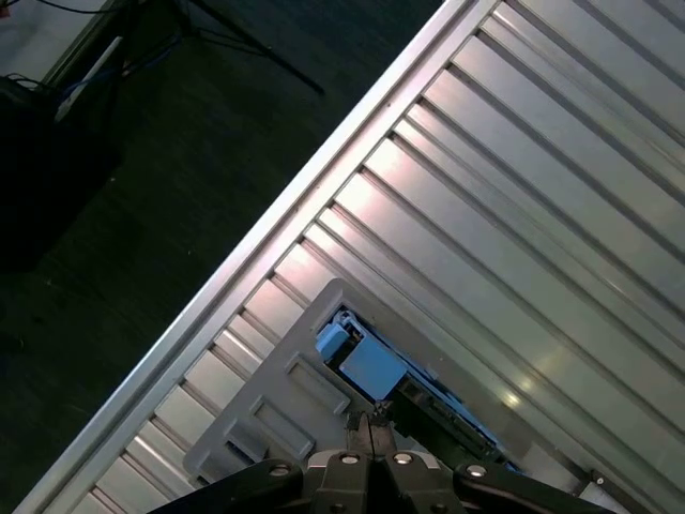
### Let me check the distance from the spot at 30,75 to the spot at 520,344. (Unit: mm) A rough figure will do.
1301

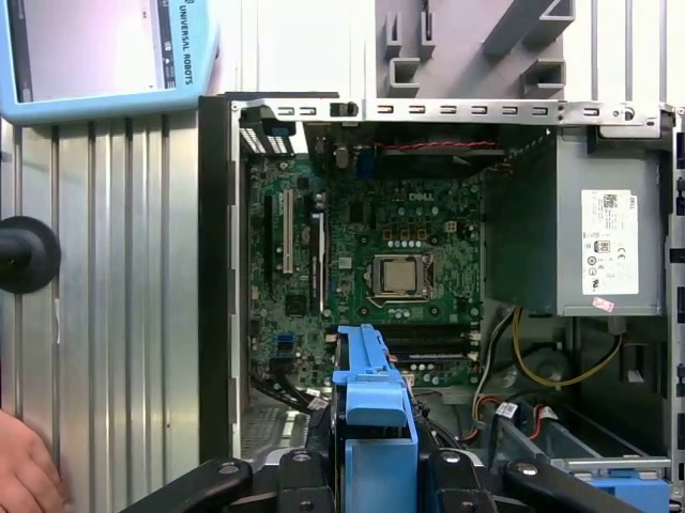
### Let me check the distance from the spot at 428,217 to the spot at 399,315. (Unit: mm) A rough figure will do.
108

